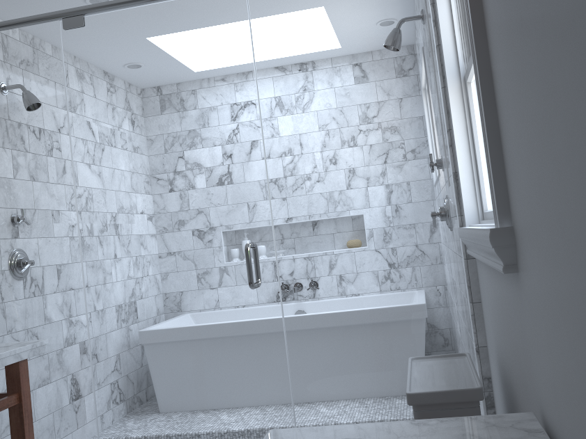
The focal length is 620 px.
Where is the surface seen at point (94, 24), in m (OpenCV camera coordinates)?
(-2.15, -2.12, 6.71)

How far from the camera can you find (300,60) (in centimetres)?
742

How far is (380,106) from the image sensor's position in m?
7.20

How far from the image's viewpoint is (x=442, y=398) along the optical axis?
5.18ft

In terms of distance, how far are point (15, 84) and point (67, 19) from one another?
4.15 m

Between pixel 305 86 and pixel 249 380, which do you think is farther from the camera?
pixel 305 86

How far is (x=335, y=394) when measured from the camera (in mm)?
5299

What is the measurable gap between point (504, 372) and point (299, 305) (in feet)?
14.7

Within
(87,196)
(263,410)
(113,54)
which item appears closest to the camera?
(263,410)

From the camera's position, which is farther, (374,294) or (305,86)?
(305,86)

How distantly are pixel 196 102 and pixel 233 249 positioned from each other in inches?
77.6

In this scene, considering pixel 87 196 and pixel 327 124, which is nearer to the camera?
pixel 87 196

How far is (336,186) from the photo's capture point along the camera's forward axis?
6766 mm

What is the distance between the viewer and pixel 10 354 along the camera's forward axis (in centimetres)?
230

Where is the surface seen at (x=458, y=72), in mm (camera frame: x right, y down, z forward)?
(590, -525, 2173)

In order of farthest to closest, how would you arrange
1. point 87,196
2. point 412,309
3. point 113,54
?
point 113,54 > point 87,196 > point 412,309

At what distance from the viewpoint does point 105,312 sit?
19.0 ft

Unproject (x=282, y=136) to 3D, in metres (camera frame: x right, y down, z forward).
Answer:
(-0.12, -0.96, 7.06)

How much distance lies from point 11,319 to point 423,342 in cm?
353

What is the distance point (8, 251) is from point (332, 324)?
2903 mm

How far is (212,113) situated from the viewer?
729cm

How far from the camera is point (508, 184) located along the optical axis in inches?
48.8

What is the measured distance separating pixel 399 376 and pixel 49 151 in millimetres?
4017
